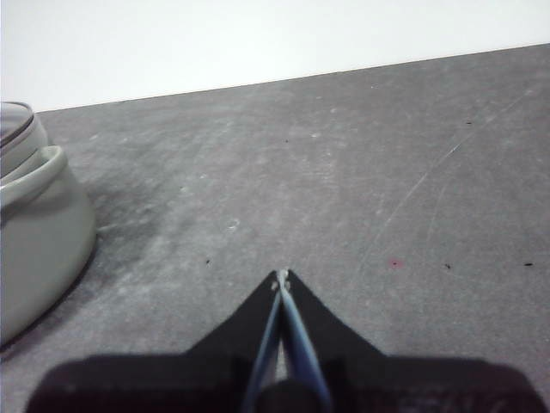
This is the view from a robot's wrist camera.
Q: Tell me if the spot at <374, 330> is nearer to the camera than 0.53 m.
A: Yep
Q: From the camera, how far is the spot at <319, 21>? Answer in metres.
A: Approximately 0.692 m.
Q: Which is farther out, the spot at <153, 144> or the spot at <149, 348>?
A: The spot at <153, 144> is farther.
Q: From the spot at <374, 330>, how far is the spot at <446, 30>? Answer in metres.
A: The distance is about 0.598 m.
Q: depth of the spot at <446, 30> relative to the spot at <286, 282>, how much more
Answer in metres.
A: That's about 0.542 m.
